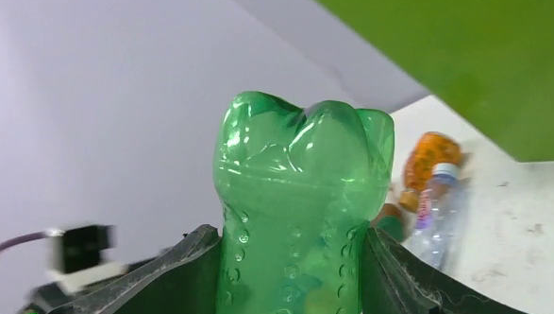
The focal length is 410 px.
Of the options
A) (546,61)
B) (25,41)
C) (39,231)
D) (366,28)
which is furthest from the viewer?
(25,41)

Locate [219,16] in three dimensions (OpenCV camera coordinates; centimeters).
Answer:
(-12.7, -31.2, 94.3)

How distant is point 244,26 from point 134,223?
1.637 ft

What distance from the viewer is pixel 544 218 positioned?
1.308 feet

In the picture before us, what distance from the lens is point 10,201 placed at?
0.729 metres

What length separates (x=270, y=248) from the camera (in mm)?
117

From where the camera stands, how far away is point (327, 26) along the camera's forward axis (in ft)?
2.885

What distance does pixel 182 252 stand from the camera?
0.363 ft

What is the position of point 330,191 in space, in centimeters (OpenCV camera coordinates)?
(1.5, 1.0, 11.3)

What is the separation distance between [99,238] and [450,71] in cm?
38.5

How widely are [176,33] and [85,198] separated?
0.387 m

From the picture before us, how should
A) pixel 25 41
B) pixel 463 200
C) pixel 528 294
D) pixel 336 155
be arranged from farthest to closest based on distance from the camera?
pixel 25 41
pixel 463 200
pixel 528 294
pixel 336 155

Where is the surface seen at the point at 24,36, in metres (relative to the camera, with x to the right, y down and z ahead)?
(-0.466, -0.221, 0.791)

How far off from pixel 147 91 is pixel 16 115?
233 mm

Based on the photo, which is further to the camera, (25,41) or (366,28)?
(25,41)

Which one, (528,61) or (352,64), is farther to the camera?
(352,64)

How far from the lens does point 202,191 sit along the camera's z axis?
851mm

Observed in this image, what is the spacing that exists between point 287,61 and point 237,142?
88.8 centimetres

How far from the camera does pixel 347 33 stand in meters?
0.860

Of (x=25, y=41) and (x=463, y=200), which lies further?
(x=25, y=41)

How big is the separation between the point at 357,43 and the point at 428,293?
2.786 feet

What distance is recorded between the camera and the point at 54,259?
371 mm

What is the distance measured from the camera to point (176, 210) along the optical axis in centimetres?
82.6
